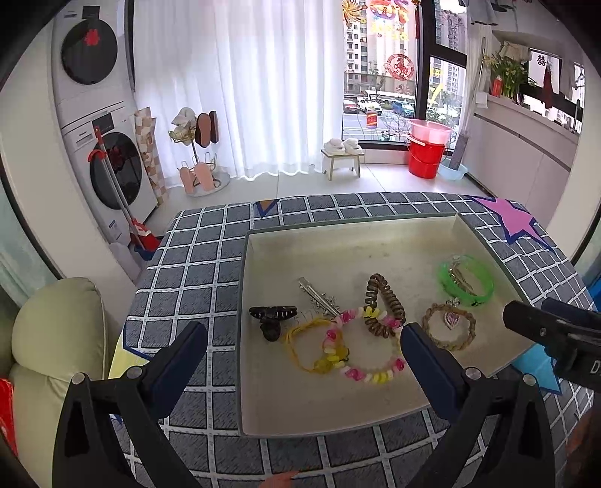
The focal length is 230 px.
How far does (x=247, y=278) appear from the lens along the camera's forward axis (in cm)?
22.5

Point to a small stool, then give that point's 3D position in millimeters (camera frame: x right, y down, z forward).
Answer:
(342,152), at (280, -729, 1500)

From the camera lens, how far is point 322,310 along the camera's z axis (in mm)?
215

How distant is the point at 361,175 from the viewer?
1.688 metres

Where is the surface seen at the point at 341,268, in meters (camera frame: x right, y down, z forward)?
(0.043, 0.013, 0.253)

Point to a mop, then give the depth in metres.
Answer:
[124,203], 0.861 metres

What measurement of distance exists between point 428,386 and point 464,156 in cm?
234.7

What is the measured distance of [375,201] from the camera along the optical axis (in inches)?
13.99

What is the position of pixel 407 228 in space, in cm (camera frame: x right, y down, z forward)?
(13.5, -3.6, 27.6)

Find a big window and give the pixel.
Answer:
(379, 68)

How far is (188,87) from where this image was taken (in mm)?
1211

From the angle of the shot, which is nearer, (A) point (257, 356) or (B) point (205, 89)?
(A) point (257, 356)

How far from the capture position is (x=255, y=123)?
146.7cm

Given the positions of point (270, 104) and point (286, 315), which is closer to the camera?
point (286, 315)

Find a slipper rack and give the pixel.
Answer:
[199, 158]

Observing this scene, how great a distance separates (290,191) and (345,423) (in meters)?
1.529

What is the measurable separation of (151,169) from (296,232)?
167.7cm

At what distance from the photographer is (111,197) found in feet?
3.136

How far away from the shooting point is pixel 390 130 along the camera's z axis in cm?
171.2

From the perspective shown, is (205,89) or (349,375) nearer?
(349,375)

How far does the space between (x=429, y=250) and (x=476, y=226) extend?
144mm

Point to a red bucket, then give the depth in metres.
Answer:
(426, 156), 1.523 metres
